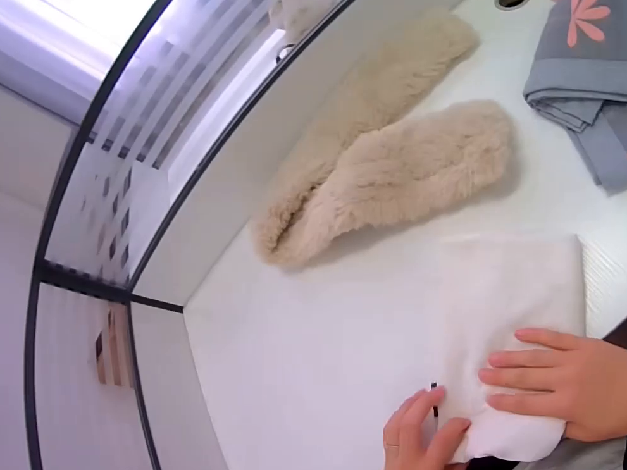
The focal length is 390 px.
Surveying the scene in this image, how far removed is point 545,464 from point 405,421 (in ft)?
0.620

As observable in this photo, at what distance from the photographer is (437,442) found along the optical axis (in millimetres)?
308

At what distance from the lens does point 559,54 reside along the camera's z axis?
325 mm

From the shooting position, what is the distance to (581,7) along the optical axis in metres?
0.290

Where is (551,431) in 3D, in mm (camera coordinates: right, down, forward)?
(180, 161, 239)

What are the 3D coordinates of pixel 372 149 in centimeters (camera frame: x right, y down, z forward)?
(7.0, -10.4, 46.4)

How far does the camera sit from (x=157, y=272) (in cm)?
89.7

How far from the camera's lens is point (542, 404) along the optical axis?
253 millimetres

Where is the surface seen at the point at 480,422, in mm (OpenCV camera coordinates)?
(141, 170, 296)

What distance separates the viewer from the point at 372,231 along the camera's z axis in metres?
0.469

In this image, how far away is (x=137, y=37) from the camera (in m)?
0.416

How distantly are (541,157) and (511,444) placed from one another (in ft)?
0.951

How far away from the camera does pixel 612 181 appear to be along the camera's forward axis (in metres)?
0.283

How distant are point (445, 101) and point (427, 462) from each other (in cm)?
41.4

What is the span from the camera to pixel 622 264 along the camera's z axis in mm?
268
